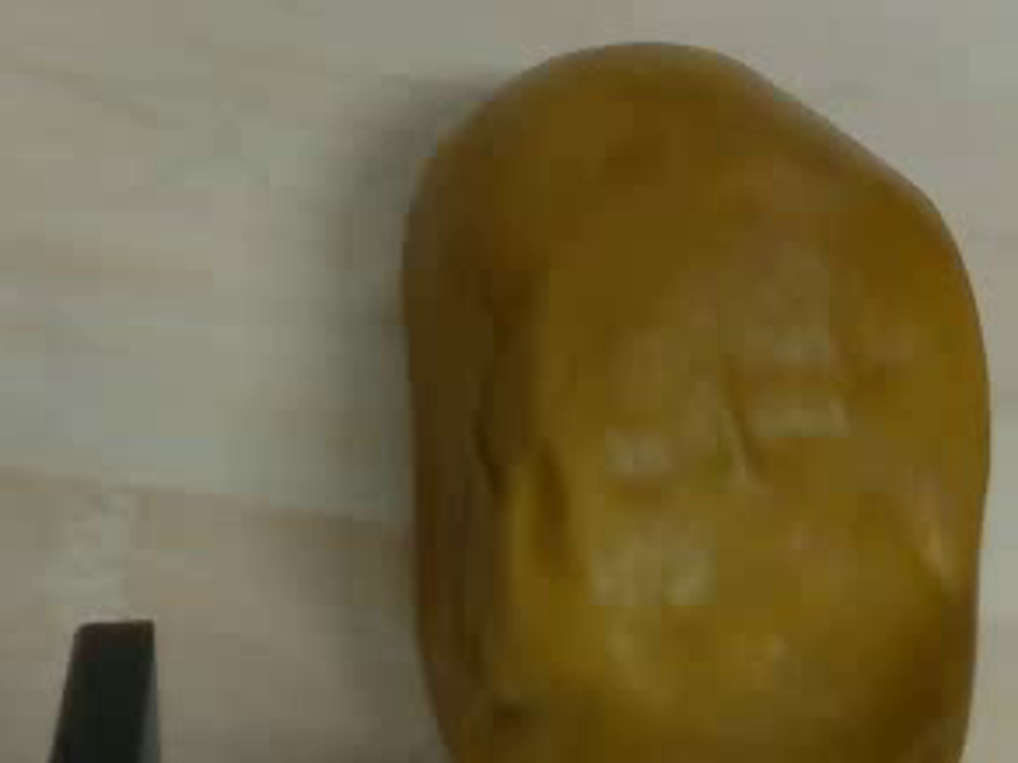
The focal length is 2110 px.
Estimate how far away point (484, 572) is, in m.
0.198
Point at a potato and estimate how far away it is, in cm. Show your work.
Pixel: (701, 400)
Endpoints: (418, 485), (988, 460)
Span in pixels = sqrt((988 - 418)^2 + (485 - 460)^2) = 571 px
Real span: about 5.5 cm
Depth = focal length * real span / span in pixels = 2110 * 5.5 / 571 = 20.3 cm
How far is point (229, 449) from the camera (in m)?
0.238
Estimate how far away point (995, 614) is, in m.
0.241
